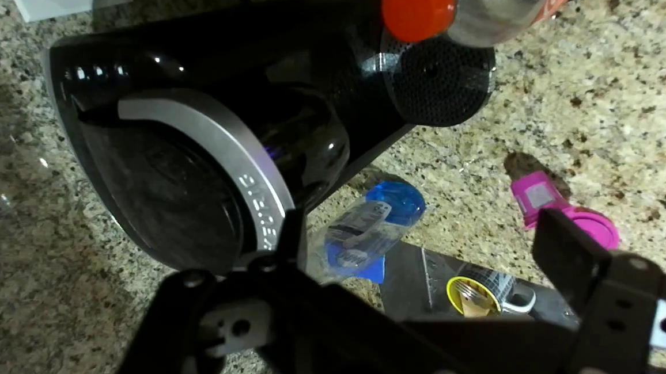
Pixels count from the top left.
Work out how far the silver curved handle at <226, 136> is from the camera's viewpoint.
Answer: approx. 0.21 m
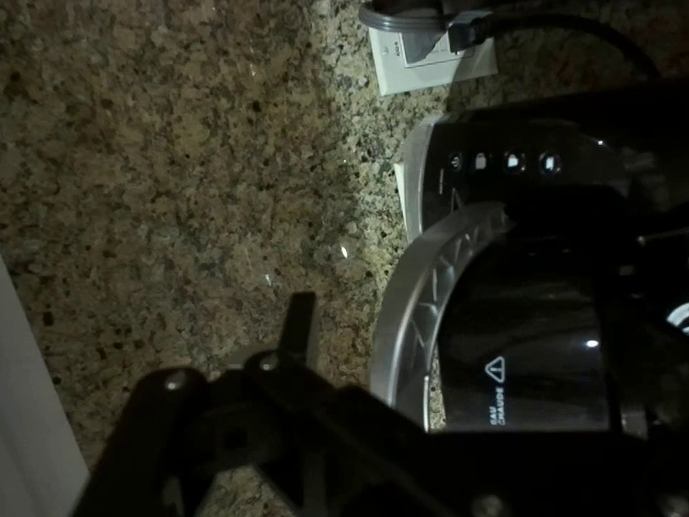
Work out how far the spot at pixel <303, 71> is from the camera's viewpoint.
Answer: approx. 0.44 m
